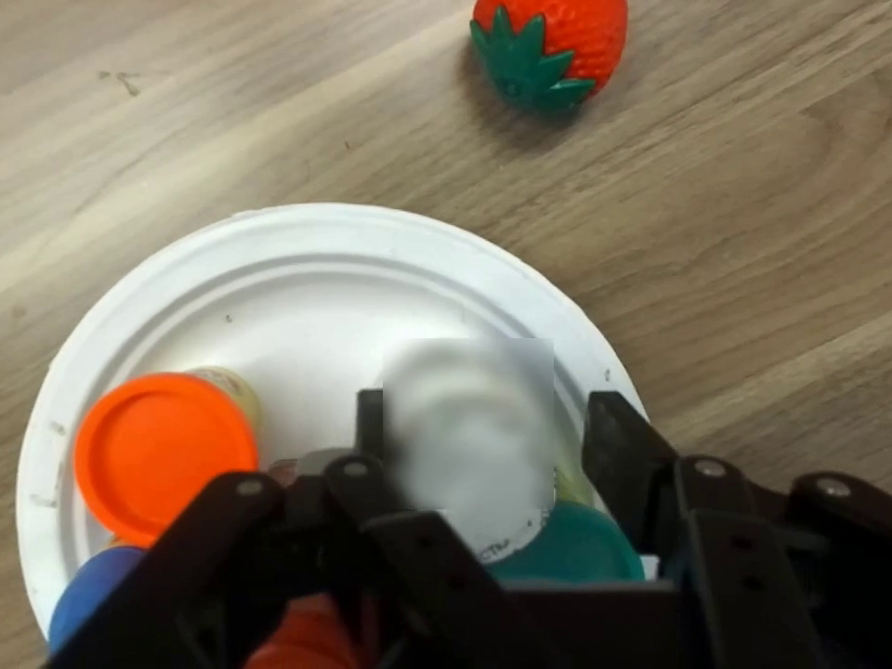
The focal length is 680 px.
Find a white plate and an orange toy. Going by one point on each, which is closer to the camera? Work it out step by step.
White plate: at (287, 295), depth: about 23.4 cm
Orange toy: at (547, 43), depth: about 18.8 cm
Depths: 18.8 < 23.4
Answer: orange toy
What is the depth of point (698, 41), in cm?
22.5
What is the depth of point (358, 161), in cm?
23.3
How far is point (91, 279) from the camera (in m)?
0.240
